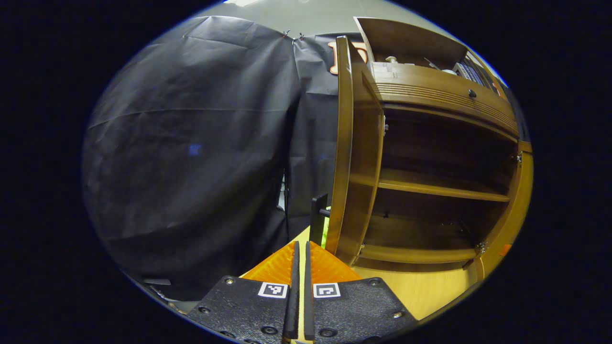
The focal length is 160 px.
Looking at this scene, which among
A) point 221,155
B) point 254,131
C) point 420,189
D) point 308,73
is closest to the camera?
point 420,189

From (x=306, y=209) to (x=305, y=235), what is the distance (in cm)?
18.1

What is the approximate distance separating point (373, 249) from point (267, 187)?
50.3 cm

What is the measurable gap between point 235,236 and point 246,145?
40.6 cm

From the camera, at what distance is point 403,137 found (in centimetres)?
53.6

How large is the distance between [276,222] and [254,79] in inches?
29.96

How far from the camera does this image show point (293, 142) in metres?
0.692

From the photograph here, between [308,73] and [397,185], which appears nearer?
[397,185]

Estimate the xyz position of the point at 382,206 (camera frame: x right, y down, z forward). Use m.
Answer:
(0.377, 0.178, 0.669)

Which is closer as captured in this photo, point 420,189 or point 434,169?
point 420,189

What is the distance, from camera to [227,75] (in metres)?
0.380

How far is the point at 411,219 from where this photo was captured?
1.968 ft

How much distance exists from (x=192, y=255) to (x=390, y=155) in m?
0.912

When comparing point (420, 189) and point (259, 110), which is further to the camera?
point (259, 110)

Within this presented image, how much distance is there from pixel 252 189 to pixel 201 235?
0.282m

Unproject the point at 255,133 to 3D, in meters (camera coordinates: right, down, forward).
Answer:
(-0.175, -0.163, 0.495)

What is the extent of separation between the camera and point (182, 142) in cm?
32.7

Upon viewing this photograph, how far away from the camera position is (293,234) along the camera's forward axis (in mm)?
834

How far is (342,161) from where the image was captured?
129 mm

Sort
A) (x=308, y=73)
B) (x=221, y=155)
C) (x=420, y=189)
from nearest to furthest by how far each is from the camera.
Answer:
(x=420, y=189) → (x=221, y=155) → (x=308, y=73)

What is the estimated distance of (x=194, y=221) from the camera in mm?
377

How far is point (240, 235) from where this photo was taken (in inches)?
21.72

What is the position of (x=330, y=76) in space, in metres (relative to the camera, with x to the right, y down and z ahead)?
(0.134, -0.615, 0.675)
